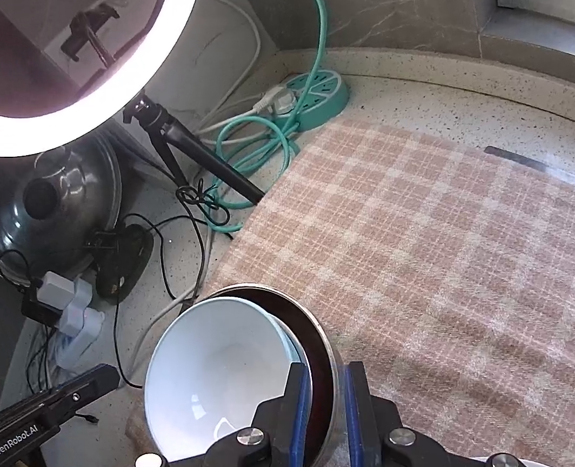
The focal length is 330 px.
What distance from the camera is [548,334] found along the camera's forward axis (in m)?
0.17

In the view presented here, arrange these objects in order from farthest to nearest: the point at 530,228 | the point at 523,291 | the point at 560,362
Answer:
the point at 530,228, the point at 523,291, the point at 560,362

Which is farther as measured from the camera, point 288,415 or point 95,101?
point 95,101

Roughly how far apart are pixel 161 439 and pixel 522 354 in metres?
0.24

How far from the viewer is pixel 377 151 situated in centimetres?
33.1

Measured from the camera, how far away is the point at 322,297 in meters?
0.27

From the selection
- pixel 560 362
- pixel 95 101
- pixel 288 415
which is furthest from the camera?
pixel 95 101

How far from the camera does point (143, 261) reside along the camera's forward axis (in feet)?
1.52

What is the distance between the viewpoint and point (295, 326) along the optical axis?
191 mm

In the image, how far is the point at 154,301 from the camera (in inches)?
16.39

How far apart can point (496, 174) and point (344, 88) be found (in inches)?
10.27

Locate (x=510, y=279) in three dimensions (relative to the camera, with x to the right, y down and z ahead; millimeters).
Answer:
(162, 28, 203)

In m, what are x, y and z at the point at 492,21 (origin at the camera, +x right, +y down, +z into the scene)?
(0.240, -0.284, 0.300)

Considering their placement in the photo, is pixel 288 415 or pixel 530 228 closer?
pixel 288 415

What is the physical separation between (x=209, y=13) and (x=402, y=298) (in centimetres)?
49.4

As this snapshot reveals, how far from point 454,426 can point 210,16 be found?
1.936ft

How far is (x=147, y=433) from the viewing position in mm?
282

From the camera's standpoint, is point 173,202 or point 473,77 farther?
point 173,202

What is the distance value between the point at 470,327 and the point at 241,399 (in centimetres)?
16.4

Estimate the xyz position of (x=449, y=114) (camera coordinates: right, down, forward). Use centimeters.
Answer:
(19.1, -15.3, 35.7)

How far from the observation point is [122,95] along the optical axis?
0.27 metres

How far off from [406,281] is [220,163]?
0.769 feet

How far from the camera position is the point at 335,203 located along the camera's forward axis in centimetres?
31.5
